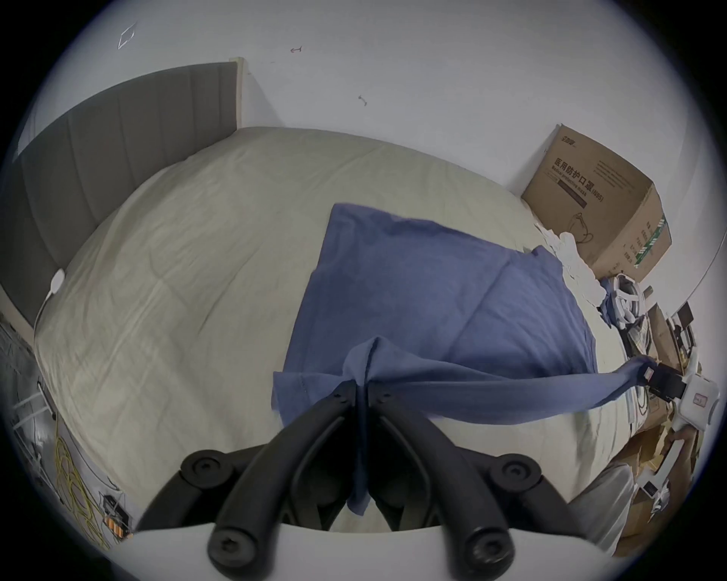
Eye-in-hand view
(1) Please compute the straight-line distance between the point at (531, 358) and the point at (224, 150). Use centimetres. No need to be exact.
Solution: My estimate is 96 cm.
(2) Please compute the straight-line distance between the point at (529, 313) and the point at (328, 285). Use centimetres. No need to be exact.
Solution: My estimate is 36 cm.
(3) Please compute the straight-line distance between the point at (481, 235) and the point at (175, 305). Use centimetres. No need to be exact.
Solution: My estimate is 58 cm.
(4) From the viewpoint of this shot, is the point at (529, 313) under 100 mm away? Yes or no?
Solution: no
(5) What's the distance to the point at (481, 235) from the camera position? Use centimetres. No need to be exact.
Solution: It's 44 cm away.
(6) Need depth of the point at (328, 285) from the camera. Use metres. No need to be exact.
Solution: About 0.27 m.
